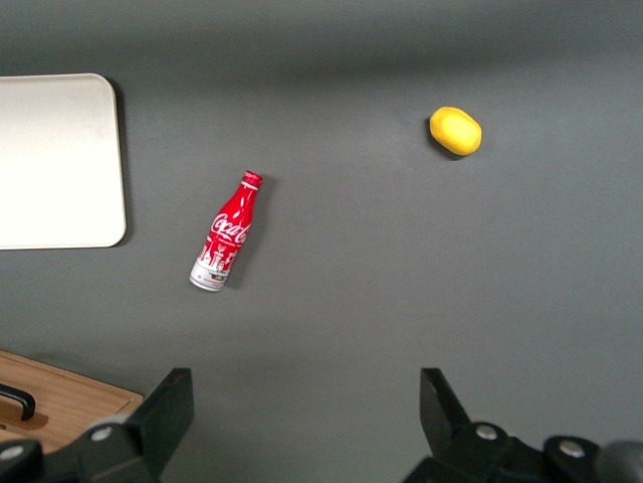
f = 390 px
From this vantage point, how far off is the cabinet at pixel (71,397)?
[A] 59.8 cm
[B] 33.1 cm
A
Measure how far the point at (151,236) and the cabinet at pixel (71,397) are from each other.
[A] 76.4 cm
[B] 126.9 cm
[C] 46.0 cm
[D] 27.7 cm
D
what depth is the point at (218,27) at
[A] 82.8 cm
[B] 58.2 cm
B
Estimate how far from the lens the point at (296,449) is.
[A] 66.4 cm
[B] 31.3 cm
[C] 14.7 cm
A
